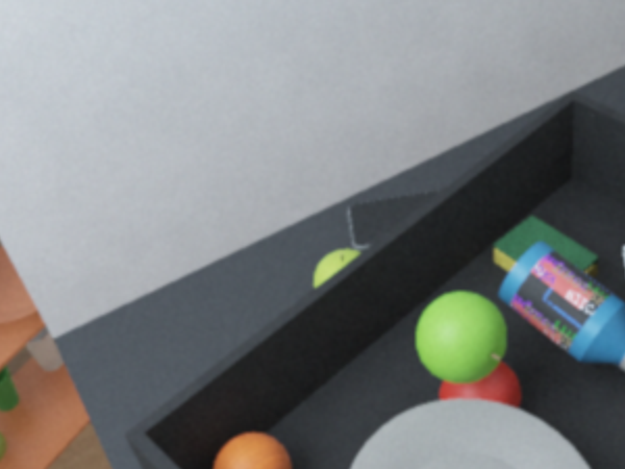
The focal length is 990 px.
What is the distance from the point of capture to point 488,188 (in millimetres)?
1035

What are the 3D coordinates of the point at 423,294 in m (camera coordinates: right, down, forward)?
(0.119, 0.064, 1.047)

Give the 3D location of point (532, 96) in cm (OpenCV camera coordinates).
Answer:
(36.6, -22.9, 161.8)

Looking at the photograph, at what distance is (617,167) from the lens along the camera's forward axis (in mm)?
1077

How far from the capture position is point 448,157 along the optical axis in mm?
1216

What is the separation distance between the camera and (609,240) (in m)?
1.07

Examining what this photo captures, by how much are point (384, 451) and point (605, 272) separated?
1.152ft

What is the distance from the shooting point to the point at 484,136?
1.23 meters

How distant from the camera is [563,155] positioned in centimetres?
111.2

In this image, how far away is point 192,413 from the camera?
2.884 ft

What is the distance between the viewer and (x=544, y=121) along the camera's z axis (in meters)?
1.05
